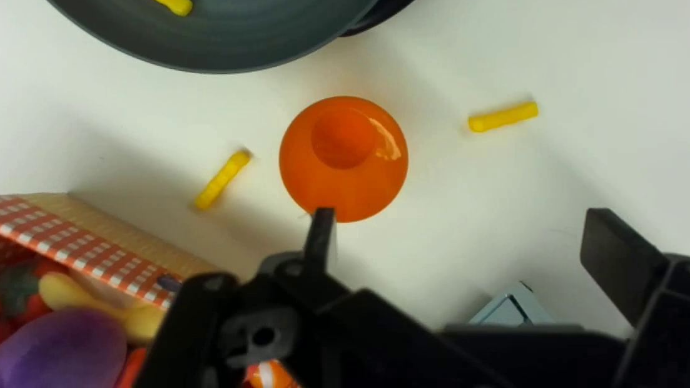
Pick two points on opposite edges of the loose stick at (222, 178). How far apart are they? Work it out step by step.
True span ~ 5.9 cm
Opposite edges: (198, 208), (248, 149)
Apparent span = sqrt((248 - 198)**2 + (208 - 149)**2) = 77 px
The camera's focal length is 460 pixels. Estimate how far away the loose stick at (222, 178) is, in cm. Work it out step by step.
Depth = focal length * true span / apparent span = 460 * 5.9 / 77 = 35.2 cm
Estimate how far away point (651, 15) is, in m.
0.341
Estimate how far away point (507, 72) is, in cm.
34.5
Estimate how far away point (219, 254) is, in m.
0.365
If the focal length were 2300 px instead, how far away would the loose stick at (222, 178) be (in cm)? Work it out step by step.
Depth = focal length * true span / apparent span = 2300 * 5.9 / 77 = 176.2 cm
